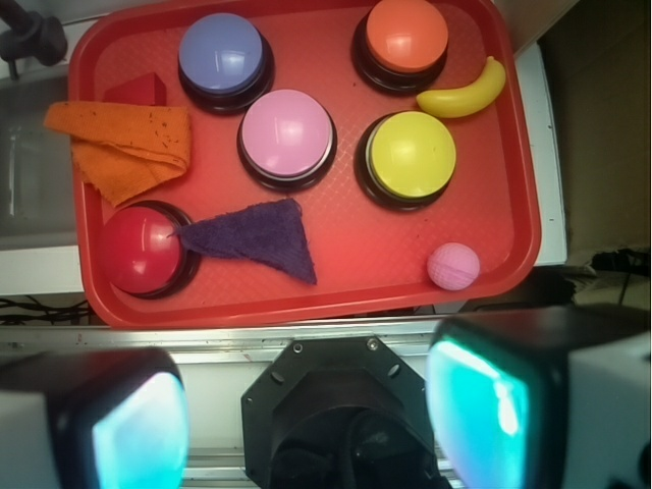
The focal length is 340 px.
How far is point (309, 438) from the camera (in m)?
0.20
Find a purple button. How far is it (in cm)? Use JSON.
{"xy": [220, 51], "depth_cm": 26.9}
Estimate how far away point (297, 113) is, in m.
0.27
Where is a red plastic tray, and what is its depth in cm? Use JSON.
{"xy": [370, 250], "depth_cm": 30.3}
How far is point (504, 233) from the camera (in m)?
0.31
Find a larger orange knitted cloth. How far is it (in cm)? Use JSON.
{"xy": [129, 148], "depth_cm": 26.8}
